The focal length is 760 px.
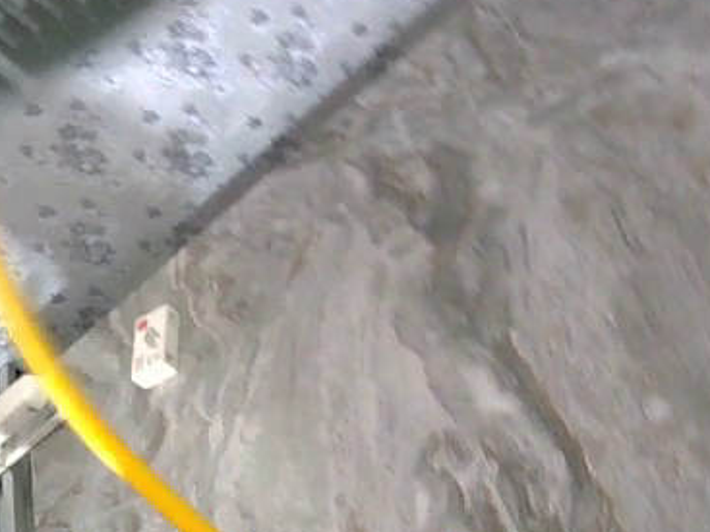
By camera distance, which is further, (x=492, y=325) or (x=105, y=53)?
(x=105, y=53)

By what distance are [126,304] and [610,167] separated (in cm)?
39.0

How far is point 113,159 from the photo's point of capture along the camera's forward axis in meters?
0.611

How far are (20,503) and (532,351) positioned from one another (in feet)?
1.305

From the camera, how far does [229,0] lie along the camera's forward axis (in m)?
0.580

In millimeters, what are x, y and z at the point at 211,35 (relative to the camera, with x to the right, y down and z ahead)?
(-111, -178, 589)

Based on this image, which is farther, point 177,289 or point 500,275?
point 177,289

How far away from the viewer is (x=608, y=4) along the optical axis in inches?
19.38

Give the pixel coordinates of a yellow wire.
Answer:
(45, 376)

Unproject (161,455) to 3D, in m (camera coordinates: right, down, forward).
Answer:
(-0.126, 0.123, 0.482)

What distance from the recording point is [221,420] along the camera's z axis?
469mm

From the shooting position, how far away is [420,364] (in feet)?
1.338

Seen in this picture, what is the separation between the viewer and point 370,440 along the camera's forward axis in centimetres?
39.7

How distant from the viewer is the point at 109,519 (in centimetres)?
47.5

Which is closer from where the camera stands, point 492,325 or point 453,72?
point 492,325

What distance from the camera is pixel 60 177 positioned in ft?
1.977

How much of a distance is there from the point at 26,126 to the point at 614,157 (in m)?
0.423

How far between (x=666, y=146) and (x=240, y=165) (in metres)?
0.368
